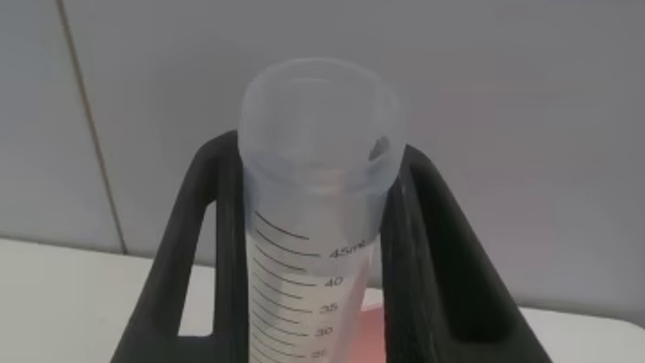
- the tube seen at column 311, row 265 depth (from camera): 11.9 cm
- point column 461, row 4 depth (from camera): 27.6 cm
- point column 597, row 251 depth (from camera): 38.5 cm
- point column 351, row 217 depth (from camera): 11.1 cm
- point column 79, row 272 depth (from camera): 41.0 cm
